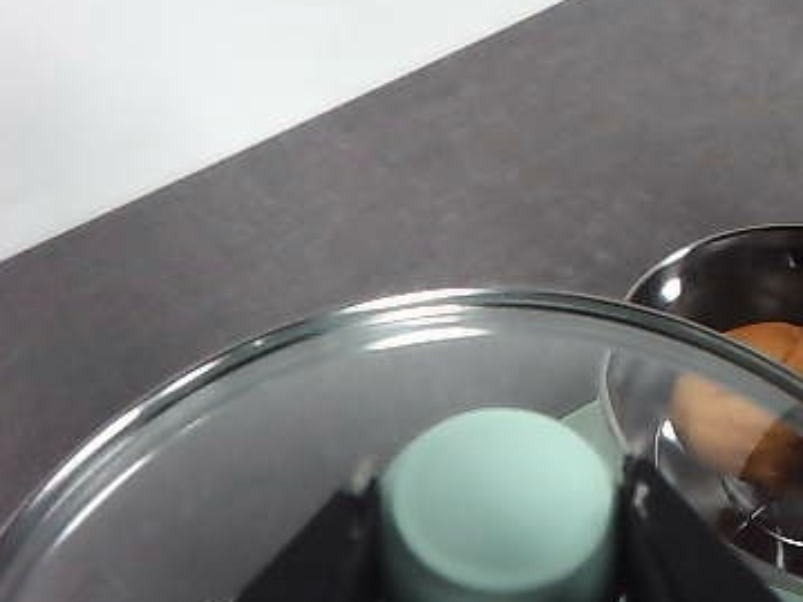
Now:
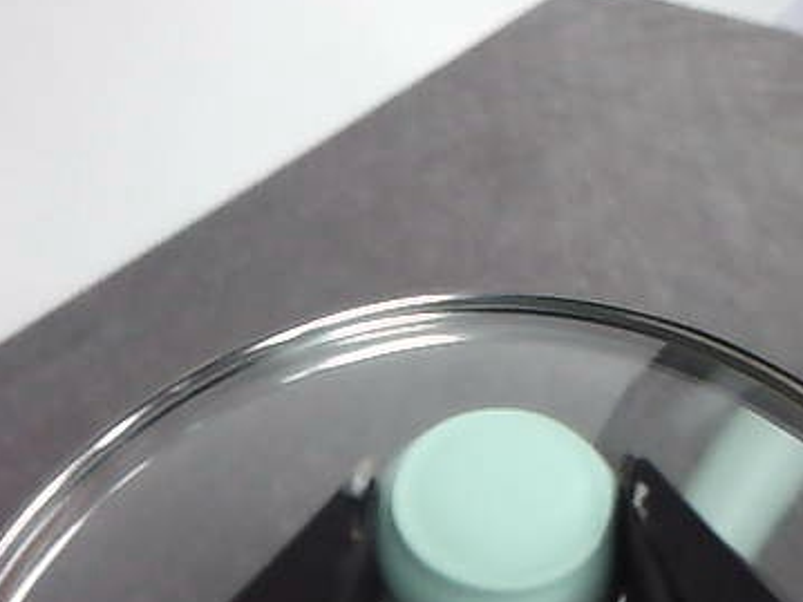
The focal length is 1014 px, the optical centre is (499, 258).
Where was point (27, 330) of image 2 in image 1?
[402, 80]
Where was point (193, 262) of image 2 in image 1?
[530, 50]
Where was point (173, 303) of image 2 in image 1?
[514, 79]
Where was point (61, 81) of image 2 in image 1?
out of view
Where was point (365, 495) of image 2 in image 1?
on the gripper
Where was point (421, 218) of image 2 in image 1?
[724, 44]
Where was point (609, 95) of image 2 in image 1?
out of view
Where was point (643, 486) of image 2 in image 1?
on the gripper
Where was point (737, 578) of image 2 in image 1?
on the gripper
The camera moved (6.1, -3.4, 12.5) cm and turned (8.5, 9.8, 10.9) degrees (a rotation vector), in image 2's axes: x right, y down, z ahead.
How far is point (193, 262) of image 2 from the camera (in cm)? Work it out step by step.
In image 1: (530, 50)
Lens distortion: small
Corrected for the turn = (530, 50) rotated by (-8.5, -9.8, -10.9) degrees = (332, 216)
Disparity in x = 332 - 193 = 139 px
Pixels from centre = 332 - 499 = -167 px
Depth = (focal length * move right - pixels from centre * move ahead) / disparity = (1014 * 6.1 - (-167) * 12.5) / 139 = (6185.4 - (-2087.5)) / 139 = 8272.9 / 139 = 59.5 cm
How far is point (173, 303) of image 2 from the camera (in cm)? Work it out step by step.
In image 1: (514, 79)
Lens distortion: small
Corrected for the turn = (514, 79) rotated by (-8.5, -9.8, -10.9) degrees = (321, 246)
Disparity in x = 321 - 173 = 148 px
Pixels from centre = 321 - 499 = -178 px
Depth = (focal length * move right - pixels from centre * move ahead) / disparity = (1014 * 6.1 - (-178) * 12.5) / 148 = (6185.4 - (-2225)) / 148 = 8410.4 / 148 = 56.8 cm
